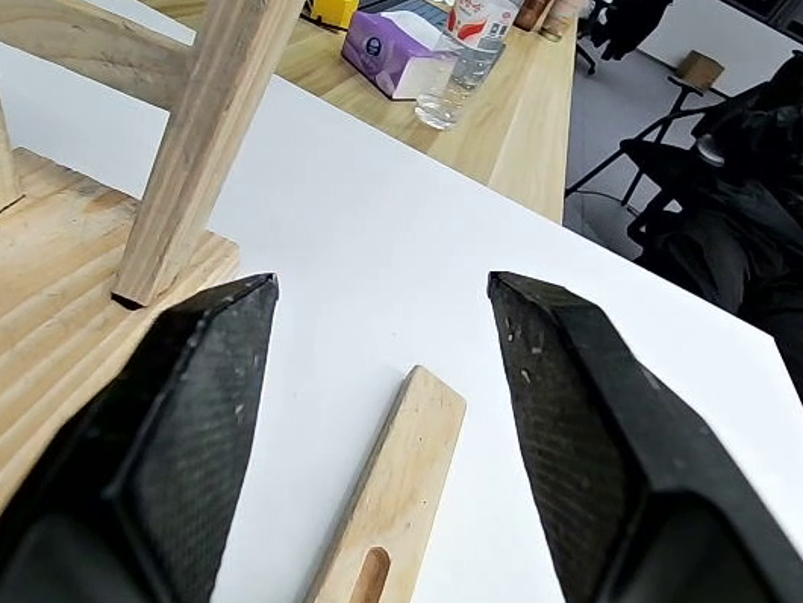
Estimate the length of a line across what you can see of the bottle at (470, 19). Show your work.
Physical size ≈ 6.4 cm
Edge pixels: (452, 11), (505, 34)
Size in the image = √((505 - 452)² + (34 - 11)²) = 58 px
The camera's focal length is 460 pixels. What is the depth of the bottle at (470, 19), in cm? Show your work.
Depth = focal length · physical size / size in the image = 460 · 6.4 / 58 = 50.8 cm
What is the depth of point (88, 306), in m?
0.21
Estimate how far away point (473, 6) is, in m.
0.49
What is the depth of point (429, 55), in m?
0.57
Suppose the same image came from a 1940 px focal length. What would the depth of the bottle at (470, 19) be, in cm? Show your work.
Depth = focal length · physical size / size in the image = 1940 · 6.4 / 58 = 214.1 cm
